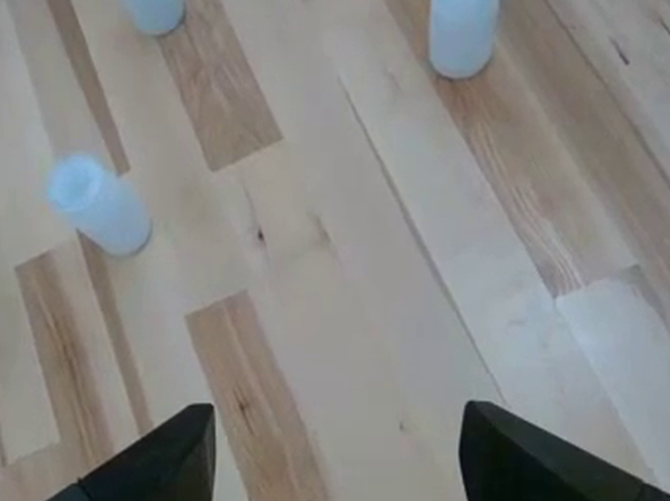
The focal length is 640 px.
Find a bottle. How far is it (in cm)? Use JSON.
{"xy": [93, 198], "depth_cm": 31.1}
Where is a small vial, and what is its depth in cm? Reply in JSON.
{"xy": [163, 8], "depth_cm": 38.4}
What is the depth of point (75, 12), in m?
0.423
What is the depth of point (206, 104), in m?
0.381
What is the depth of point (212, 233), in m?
0.358
